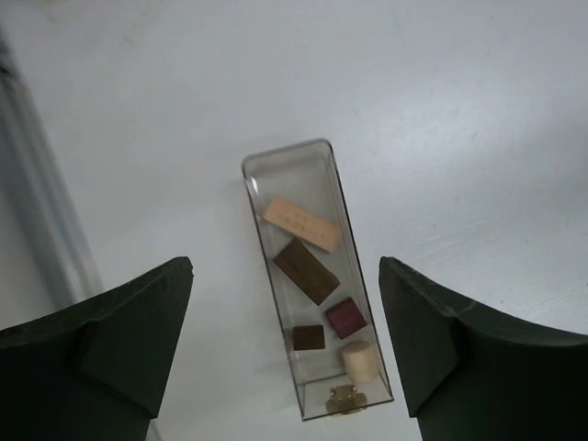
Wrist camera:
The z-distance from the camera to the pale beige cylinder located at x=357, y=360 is 336 mm.
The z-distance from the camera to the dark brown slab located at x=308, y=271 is 336 mm.
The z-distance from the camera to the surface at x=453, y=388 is 80 mm.
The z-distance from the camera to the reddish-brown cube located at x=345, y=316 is 352 mm.
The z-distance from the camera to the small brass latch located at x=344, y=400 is 333 mm.
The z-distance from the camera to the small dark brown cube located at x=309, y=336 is 352 mm.
